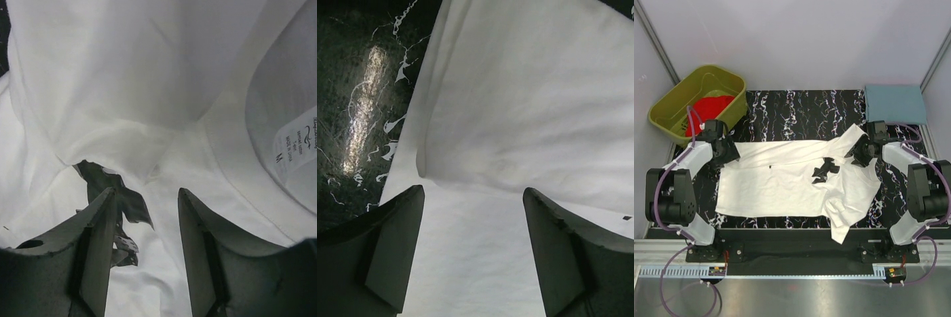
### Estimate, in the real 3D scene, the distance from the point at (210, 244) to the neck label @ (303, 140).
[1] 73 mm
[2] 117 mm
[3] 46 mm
1

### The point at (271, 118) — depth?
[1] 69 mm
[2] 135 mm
2

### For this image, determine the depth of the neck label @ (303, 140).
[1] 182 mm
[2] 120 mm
2

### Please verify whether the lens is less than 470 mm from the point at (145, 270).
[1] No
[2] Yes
2

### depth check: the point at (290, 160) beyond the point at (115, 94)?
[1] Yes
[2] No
2

